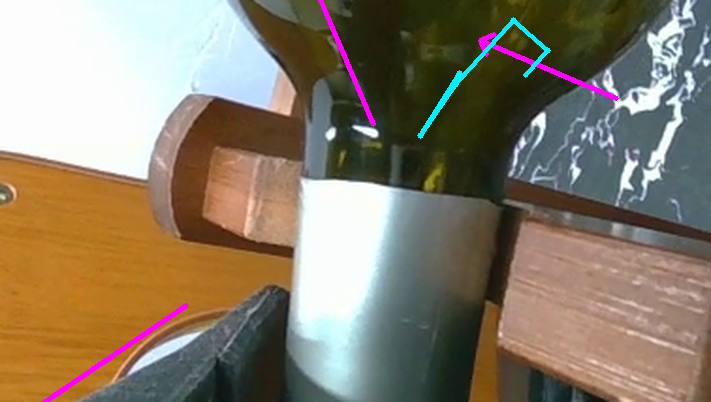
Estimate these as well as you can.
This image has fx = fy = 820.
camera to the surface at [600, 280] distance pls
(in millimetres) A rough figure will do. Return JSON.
{"answer_mm": 77}
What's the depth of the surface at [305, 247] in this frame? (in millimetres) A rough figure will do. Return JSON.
{"answer_mm": 111}
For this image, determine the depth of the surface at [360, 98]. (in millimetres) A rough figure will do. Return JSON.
{"answer_mm": 104}
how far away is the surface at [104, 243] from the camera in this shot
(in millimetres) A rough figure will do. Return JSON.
{"answer_mm": 210}
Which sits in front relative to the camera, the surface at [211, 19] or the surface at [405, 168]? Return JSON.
{"answer": "surface at [405, 168]"}
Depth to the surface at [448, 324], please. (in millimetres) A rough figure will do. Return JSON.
{"answer_mm": 105}
